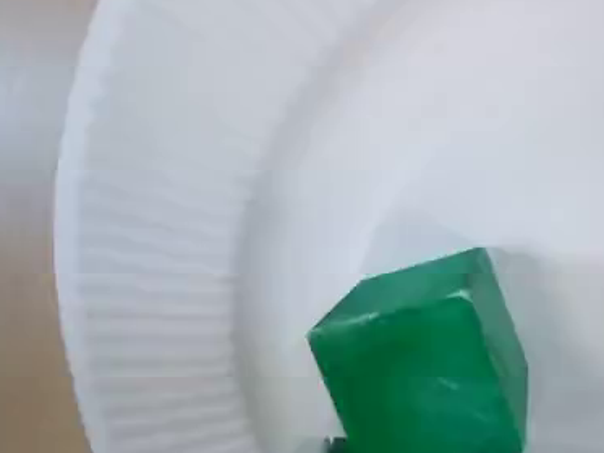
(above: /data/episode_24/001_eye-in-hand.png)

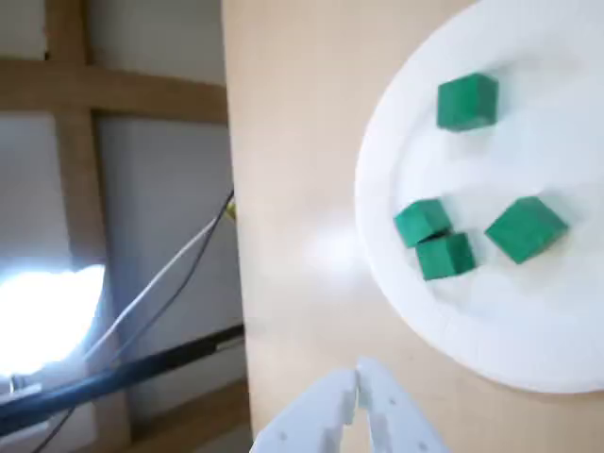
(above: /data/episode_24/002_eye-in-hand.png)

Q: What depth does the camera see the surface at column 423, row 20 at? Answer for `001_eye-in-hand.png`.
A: 0.108 metres
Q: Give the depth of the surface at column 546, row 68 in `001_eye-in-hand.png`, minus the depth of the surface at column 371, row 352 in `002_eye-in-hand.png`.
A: -0.147 metres
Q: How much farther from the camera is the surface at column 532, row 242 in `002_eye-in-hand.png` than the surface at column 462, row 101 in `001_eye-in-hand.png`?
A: 0.035 metres
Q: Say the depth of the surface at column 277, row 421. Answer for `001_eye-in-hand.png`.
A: 0.127 metres
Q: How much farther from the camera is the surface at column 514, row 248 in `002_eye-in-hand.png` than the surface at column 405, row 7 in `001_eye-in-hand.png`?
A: 0.041 metres
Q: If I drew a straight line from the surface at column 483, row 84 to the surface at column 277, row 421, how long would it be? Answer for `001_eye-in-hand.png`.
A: 0.085 metres
